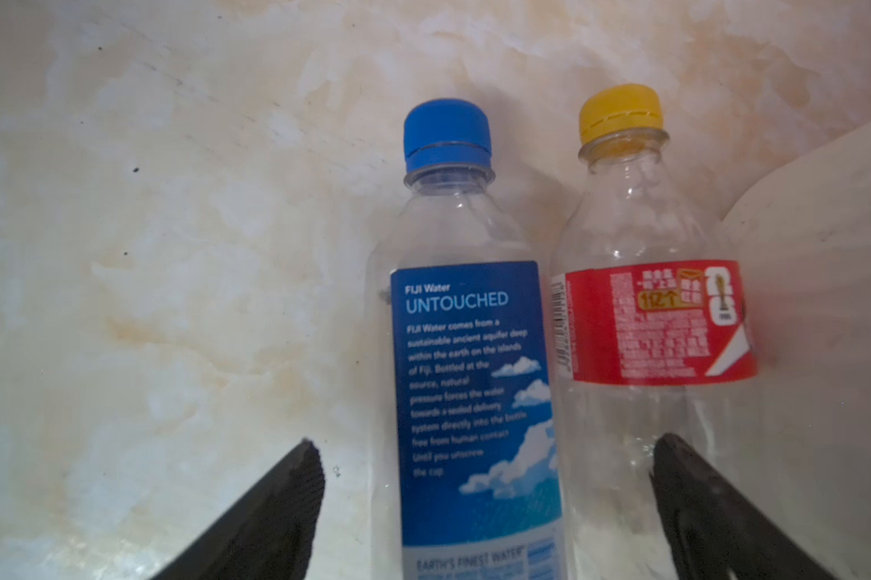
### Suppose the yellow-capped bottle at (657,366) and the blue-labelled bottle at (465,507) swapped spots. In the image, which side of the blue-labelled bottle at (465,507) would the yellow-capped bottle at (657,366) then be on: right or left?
left

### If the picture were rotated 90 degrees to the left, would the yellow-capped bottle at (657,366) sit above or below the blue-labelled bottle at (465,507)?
above

